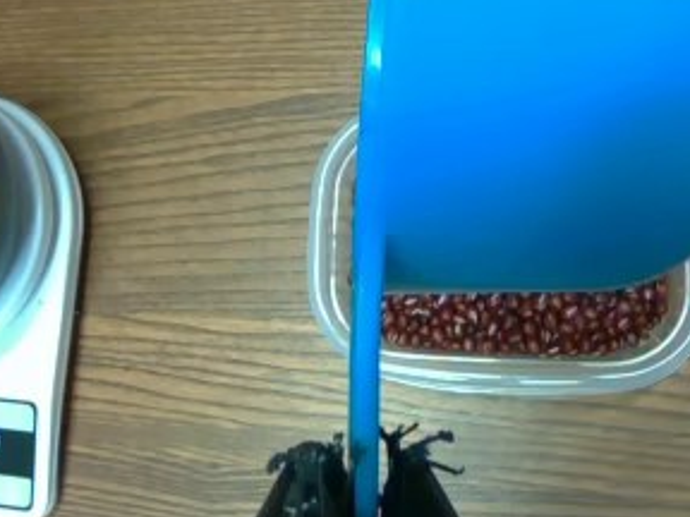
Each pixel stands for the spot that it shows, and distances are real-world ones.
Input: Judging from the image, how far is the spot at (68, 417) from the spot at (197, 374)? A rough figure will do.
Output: about 8 centimeters
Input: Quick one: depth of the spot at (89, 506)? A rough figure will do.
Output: about 42 centimeters
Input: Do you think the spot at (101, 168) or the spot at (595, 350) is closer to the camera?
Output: the spot at (595, 350)
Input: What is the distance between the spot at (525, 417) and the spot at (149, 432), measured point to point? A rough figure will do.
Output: about 19 centimeters
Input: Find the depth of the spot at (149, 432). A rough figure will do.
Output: about 41 centimeters
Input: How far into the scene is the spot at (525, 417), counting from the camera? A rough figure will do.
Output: about 37 centimeters
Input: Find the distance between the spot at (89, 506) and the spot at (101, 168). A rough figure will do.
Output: about 18 centimeters
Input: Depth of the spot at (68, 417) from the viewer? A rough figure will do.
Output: about 42 centimeters
